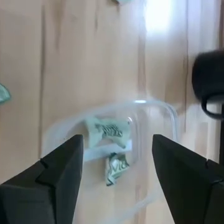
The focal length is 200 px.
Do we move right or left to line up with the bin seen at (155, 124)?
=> right
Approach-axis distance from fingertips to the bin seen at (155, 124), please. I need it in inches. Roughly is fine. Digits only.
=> 6
